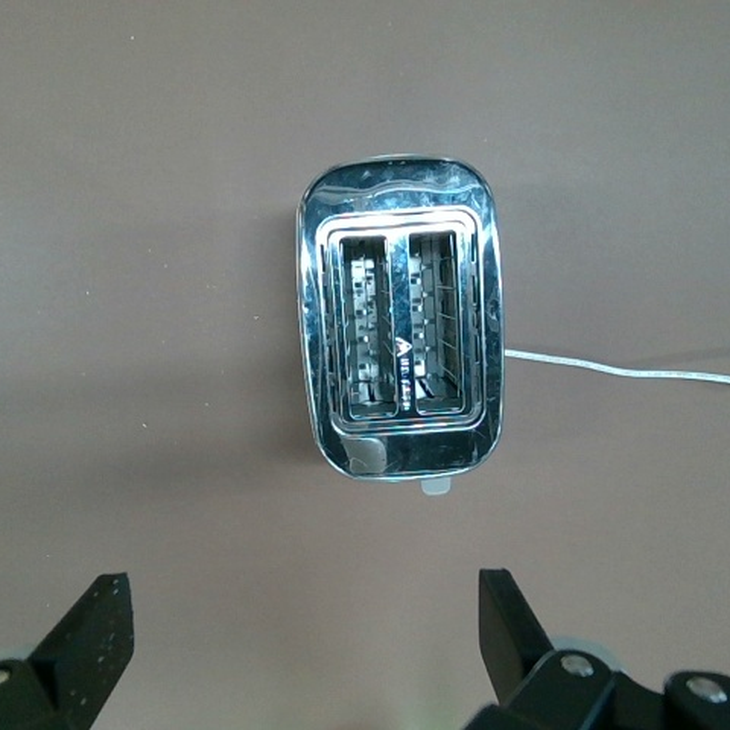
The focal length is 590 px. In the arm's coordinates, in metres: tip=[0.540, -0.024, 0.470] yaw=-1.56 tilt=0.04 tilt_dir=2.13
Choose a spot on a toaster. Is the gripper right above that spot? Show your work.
Toaster: pixel (399, 274)
Where the gripper would land: (339, 392)
Offset right in the picture ~ 0.047 m
Offset up in the picture ~ 0.089 m
Picture right, in the arm's axes = (cos(yaw), sin(yaw)) = (cos(-1.56), sin(-1.56)) = (0.011, -1.000)
Picture up, in the arm's axes = (-sin(yaw), cos(yaw)) = (1.000, 0.011)
Move = offset right * picture right + offset up * picture up = 0.047 * (0.011, -1.000) + 0.089 * (1.000, 0.011) = (0.090, -0.046) m
New position = tip + move = (0.540, -0.024) + (0.090, -0.046) = (0.630, -0.070) m
Distance to move = sqrt(0.090**2 + (-0.046)**2) = 0.101 m
Lined up (within 0.02 m)? 0.101 >= 0.02, so no
